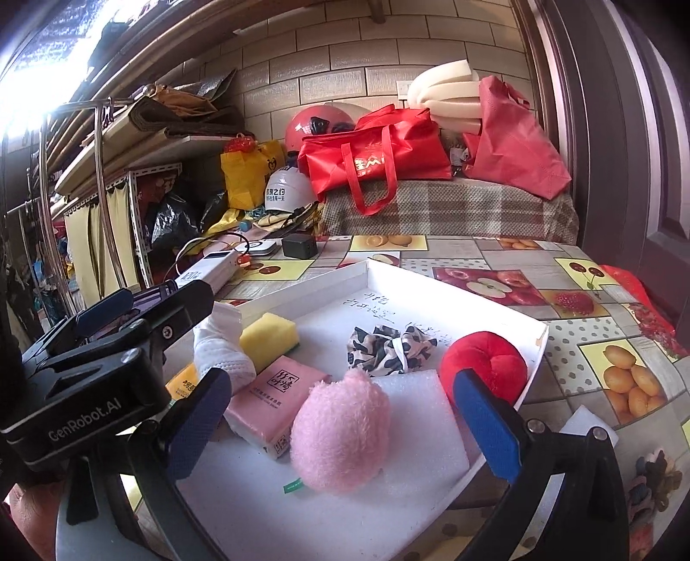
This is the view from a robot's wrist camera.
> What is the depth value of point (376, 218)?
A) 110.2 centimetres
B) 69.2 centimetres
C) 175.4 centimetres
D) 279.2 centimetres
B
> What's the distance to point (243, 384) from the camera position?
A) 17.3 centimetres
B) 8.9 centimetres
A
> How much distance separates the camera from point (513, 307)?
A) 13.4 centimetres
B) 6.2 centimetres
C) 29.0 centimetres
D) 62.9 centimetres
C
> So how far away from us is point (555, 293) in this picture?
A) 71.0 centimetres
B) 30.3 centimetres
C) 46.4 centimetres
B
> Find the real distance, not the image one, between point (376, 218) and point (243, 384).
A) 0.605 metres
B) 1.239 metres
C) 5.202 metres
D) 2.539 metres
A
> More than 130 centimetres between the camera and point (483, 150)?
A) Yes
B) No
B
